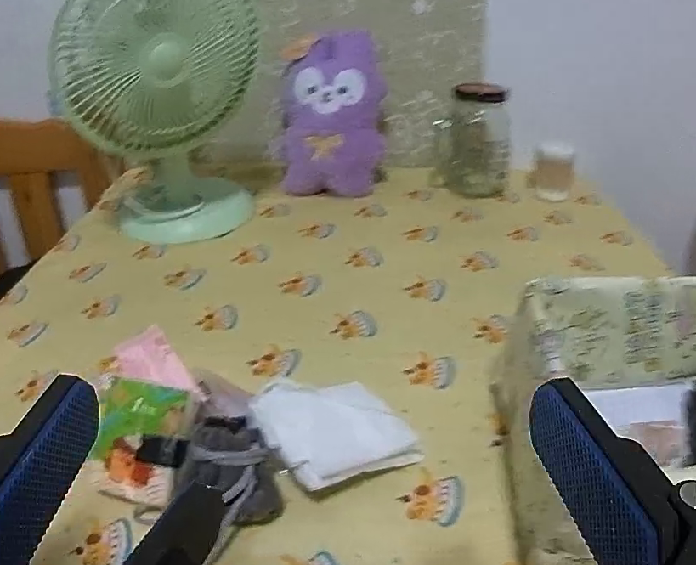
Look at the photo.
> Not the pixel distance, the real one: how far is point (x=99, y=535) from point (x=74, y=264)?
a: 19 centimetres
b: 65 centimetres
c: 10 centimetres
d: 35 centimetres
d
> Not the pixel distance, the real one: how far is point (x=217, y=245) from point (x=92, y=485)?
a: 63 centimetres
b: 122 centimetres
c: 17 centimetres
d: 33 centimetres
d
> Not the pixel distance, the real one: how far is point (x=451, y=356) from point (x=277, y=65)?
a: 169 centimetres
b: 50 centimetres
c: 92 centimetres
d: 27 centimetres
b
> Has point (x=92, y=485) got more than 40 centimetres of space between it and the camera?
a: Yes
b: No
b
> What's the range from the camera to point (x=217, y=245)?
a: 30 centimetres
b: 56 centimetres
b
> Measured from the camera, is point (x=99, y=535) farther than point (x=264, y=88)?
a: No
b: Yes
a
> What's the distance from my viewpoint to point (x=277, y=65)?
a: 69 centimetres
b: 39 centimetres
a
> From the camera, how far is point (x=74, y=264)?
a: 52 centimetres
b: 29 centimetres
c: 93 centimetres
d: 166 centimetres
a
